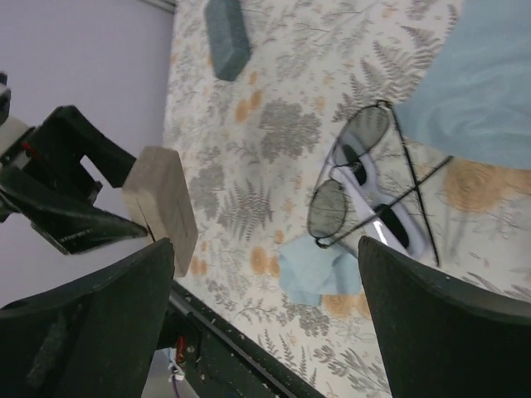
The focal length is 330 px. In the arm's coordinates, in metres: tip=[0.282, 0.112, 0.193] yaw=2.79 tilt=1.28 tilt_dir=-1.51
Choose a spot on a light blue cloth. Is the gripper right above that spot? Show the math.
Light blue cloth: pixel (314, 271)
Spot straight below the gripper: (450, 252)
Error right in the image ≈ -0.149 m
Error up in the image ≈ -0.013 m
Image right, in the arm's axes = (cos(yaw), sin(yaw)) = (cos(2.79), sin(2.79)) = (-0.939, 0.344)
Image up, in the arm's axes = (-sin(yaw), cos(yaw)) = (-0.344, -0.939)
Move = error right · image right + error up · image up = -0.149 · (-0.939, 0.344) + (-0.013) · (-0.344, -0.939) = (0.144, -0.039) m
Target = tip + move = (0.282, 0.112) + (0.144, -0.039) = (0.426, 0.073) m
Distance to move = √(0.144² + (-0.039)²) = 0.149 m
Lined up (within 0.02 m)? 0.149 ≥ 0.02, so no
